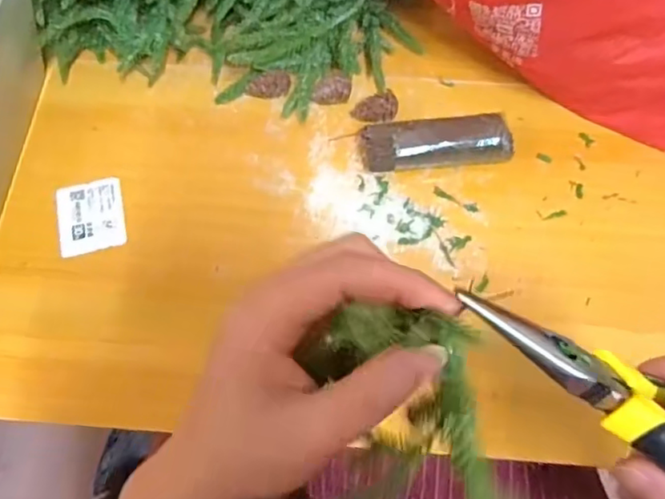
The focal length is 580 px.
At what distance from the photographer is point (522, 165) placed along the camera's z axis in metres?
0.463

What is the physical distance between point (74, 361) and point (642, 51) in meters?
0.456

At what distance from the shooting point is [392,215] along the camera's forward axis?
1.453ft

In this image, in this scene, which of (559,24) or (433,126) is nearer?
(559,24)

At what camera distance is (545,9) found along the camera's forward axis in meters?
0.389

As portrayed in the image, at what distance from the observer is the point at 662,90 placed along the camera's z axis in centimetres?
43.1

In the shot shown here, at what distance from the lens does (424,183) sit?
1.499 ft

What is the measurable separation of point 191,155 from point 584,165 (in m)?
0.315

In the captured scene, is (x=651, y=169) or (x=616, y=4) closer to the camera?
(x=616, y=4)

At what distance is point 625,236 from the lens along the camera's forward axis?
43.5 centimetres

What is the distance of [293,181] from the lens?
0.457m

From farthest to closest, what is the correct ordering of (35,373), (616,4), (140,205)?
(140,205)
(35,373)
(616,4)

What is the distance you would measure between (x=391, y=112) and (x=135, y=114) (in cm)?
21.3

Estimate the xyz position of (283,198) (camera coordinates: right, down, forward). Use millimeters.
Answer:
(-38, -40, 453)

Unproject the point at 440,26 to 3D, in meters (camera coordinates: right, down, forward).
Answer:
(0.095, -0.198, 0.515)

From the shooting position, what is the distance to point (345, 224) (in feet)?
1.450

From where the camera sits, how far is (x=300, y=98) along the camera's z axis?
0.481 metres

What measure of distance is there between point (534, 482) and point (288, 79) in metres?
0.368

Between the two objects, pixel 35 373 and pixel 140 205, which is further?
pixel 140 205

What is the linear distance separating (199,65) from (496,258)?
29.6 centimetres

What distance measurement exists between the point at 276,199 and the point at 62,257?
166mm

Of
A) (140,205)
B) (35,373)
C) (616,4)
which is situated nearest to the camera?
(616,4)

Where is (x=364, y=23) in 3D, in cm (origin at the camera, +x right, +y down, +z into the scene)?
(2.7, -19.2, 49.5)
